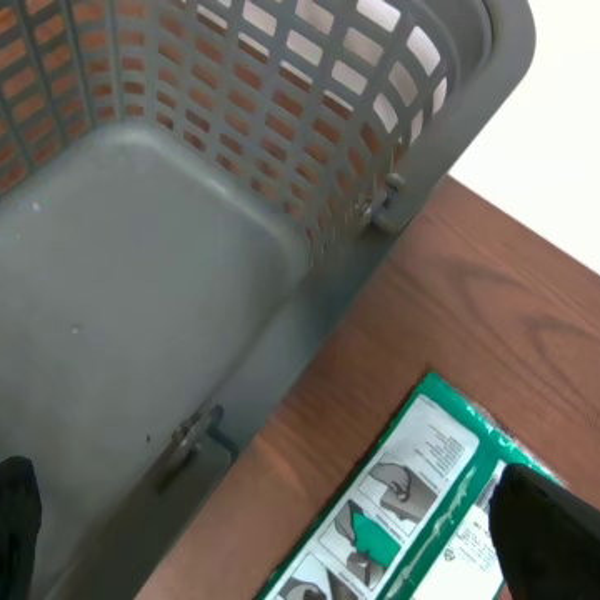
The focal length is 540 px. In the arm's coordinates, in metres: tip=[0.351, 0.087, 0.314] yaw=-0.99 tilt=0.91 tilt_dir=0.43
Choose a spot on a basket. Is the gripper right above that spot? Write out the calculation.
Basket: pixel (115, 250)
Where the gripper would land: (183, 541)
Gap right in the picture ≈ -0.073 m
Gap up in the picture ≈ 0.225 m
Picture right, in the arm's axes = (cos(yaw), sin(yaw)) = (cos(-0.99), sin(-0.99)) = (0.549, -0.836)
Picture up, in the arm's axes = (-sin(yaw), cos(yaw)) = (0.836, 0.549)
Move = gap right × picture right + gap up × picture up = -0.073 × (0.549, -0.836) + 0.225 × (0.836, 0.549) = (0.148, 0.185) m
New position = tip + move = (0.351, 0.087) + (0.148, 0.185) = (0.499, 0.272) m
Distance to move = √(0.148² + 0.185²) = 0.237 m
Lined up (within 0.02 m)? 0.237 ≥ 0.02, so no
